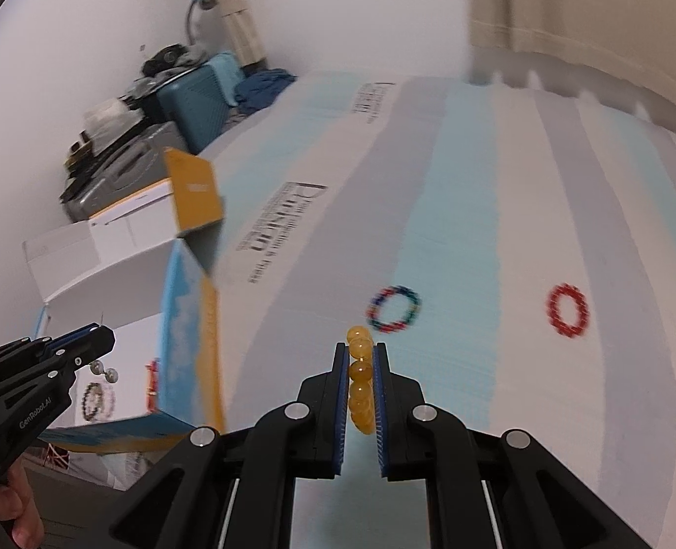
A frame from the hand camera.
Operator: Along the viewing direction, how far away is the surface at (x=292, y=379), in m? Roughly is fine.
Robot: ~0.33 metres.
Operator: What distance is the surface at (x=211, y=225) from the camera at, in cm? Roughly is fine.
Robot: ~57 centimetres.
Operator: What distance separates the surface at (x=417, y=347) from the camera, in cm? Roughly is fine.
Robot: ~33 centimetres.
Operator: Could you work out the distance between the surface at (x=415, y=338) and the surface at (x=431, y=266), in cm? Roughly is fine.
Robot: ~12 centimetres.
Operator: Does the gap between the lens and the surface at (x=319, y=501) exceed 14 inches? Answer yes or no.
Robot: No.
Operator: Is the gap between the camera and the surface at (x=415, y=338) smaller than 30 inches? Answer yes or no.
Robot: Yes.
